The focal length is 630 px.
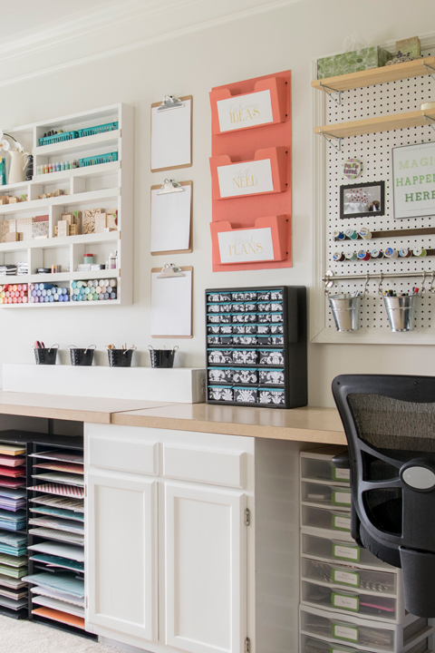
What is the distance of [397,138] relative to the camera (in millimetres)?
2564

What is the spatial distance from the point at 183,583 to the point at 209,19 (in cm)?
256

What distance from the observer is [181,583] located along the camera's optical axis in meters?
2.30

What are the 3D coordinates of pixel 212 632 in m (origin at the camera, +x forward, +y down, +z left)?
(2.22, 1.08, 0.02)

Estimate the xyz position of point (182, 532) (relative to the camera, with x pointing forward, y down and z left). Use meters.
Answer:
(2.30, 0.75, 0.13)

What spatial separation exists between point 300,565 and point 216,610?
1.29 ft

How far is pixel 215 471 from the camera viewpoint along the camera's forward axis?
2.22m

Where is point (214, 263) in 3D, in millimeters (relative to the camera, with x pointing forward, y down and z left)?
(3043, -304, 15)

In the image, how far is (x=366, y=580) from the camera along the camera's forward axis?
231 cm

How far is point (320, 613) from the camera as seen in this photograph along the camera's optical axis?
237 centimetres

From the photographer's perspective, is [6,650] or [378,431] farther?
[6,650]

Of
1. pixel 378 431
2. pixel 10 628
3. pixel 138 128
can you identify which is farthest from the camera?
pixel 138 128

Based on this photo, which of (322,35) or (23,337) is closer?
(322,35)

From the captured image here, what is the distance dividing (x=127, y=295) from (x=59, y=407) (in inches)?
33.4

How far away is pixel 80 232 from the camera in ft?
11.5

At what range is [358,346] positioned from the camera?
2.67 metres

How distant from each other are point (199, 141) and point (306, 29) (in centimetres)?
71

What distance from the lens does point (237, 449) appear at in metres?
2.19

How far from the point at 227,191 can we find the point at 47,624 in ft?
6.96

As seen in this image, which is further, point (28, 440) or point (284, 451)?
point (28, 440)

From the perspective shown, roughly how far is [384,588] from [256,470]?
0.65 metres

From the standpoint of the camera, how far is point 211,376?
2.80 m

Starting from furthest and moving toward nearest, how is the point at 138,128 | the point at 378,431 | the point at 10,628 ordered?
the point at 138,128 → the point at 10,628 → the point at 378,431
